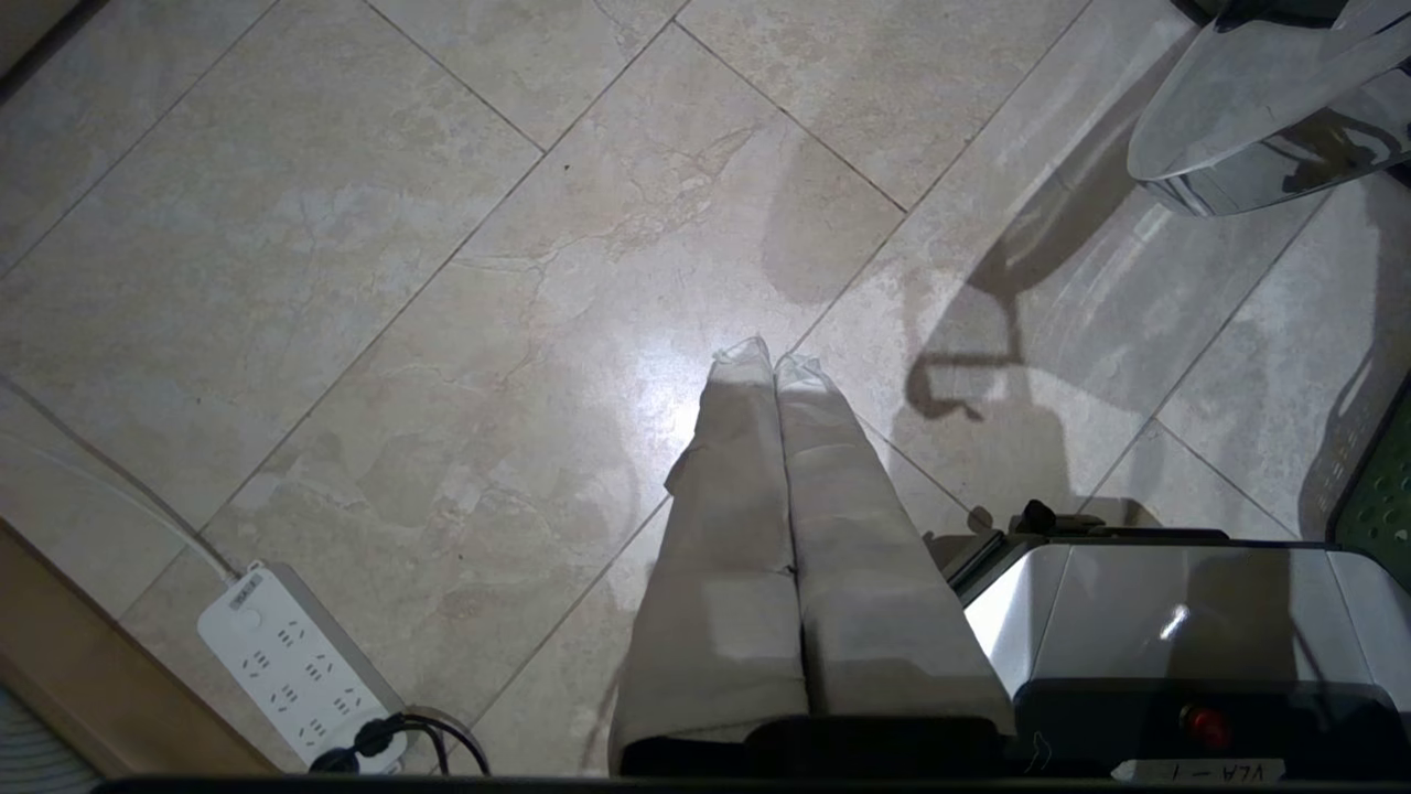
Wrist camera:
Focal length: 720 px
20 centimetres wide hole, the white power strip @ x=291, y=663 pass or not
yep

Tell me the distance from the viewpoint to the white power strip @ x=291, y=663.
It's 699 millimetres away.

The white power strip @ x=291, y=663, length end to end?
I make the white power strip @ x=291, y=663 about 192 millimetres.

